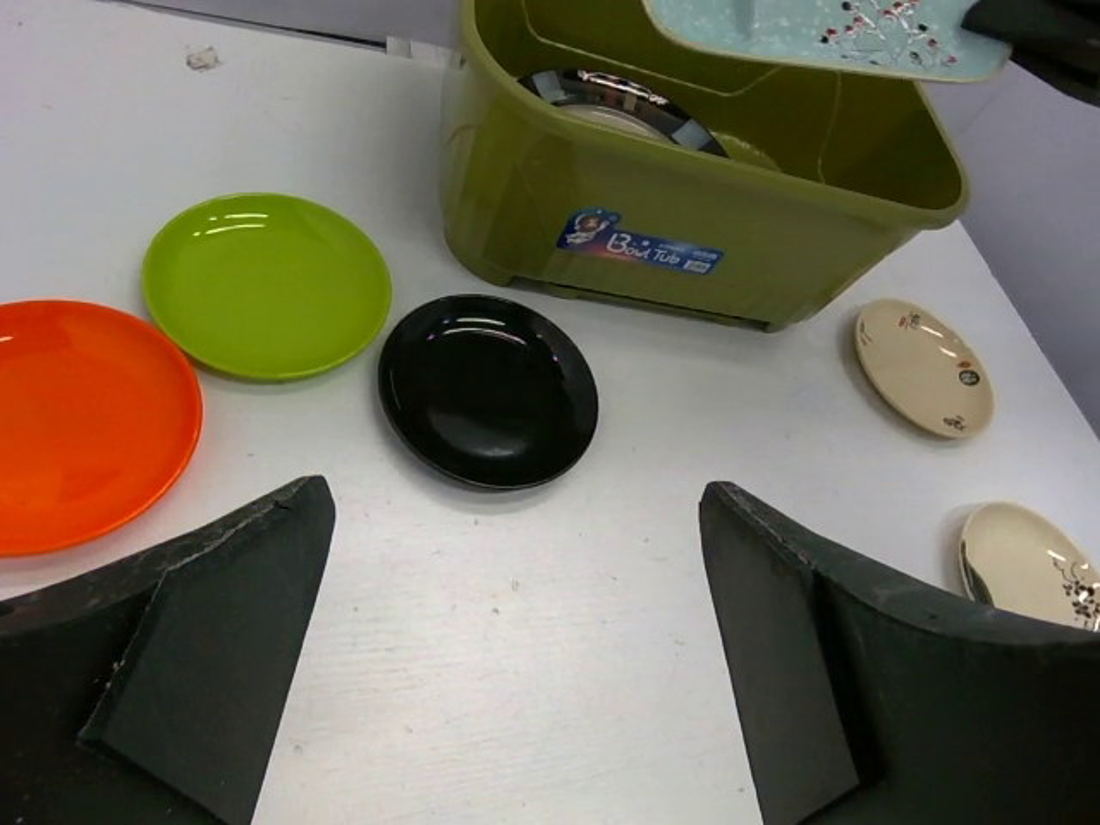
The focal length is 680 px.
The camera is 15 inches above the work surface.
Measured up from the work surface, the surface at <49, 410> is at 0 inches.
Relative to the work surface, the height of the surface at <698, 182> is 6 inches.
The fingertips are 10 inches off the work surface.
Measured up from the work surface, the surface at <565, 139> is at 6 inches.
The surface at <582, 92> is 2 inches above the work surface.
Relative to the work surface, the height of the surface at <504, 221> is 3 inches.
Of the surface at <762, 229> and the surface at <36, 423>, the surface at <762, 229> is higher.
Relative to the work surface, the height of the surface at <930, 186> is 6 inches.
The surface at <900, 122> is 6 inches above the work surface.
